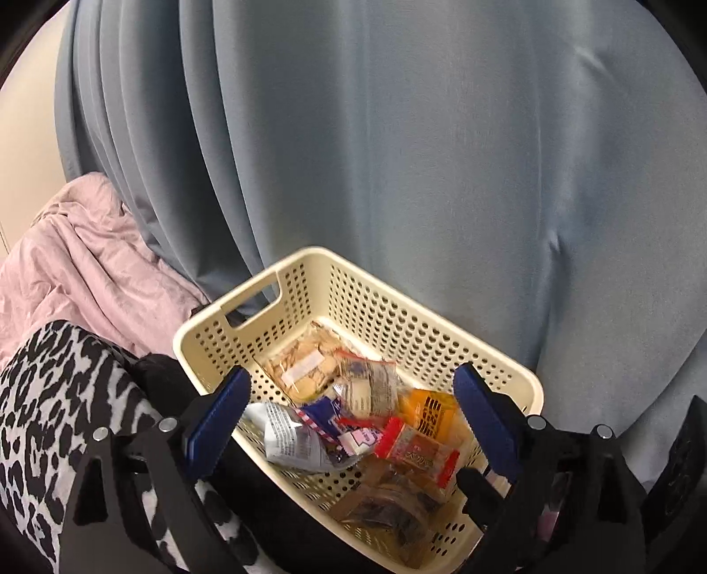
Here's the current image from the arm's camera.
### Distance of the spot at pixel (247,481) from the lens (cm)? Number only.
17

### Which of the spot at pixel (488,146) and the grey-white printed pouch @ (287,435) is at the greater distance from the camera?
grey-white printed pouch @ (287,435)

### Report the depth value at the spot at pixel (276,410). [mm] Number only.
195

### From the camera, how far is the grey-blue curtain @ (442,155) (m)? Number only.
0.15

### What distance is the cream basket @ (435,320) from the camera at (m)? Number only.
0.24

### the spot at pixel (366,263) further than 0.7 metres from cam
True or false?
false

